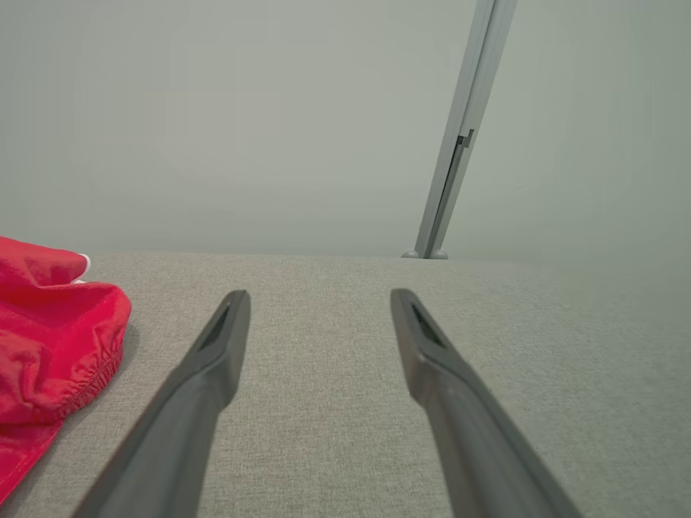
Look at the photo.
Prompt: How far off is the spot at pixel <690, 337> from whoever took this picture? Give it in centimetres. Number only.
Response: 38.7

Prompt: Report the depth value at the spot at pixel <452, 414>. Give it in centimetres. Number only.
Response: 6.7

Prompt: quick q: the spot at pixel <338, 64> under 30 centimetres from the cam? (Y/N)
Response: N

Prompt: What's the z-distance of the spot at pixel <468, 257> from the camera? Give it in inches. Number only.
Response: 32.9

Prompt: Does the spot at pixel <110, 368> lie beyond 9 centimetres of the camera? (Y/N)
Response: Y

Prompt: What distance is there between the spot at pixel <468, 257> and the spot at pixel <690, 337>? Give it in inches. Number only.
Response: 18.4

